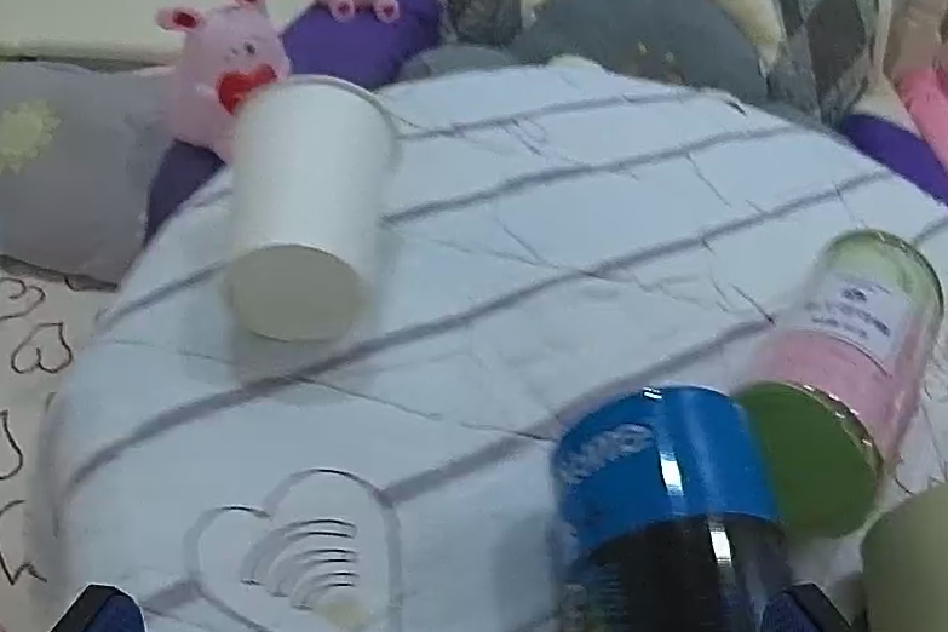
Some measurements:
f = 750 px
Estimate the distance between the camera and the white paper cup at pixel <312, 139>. Roughly 27.0 centimetres
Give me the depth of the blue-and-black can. Roughly 17.5 centimetres
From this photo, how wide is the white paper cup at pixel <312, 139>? Roughly 5.5 centimetres
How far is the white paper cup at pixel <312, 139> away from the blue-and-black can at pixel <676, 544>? Roughly 19.4 centimetres
